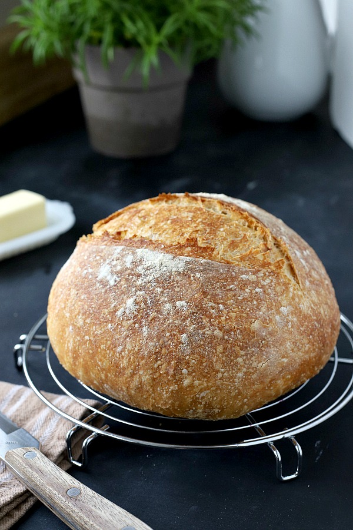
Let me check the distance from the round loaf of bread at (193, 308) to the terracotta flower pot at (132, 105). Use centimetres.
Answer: 48.7 centimetres
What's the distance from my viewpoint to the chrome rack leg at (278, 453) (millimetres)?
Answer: 608 millimetres
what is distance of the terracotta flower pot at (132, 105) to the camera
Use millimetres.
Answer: 1047 millimetres
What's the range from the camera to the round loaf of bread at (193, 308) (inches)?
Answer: 24.2 inches
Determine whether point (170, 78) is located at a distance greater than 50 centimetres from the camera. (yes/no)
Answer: Yes
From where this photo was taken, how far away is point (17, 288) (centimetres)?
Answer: 85.9 centimetres
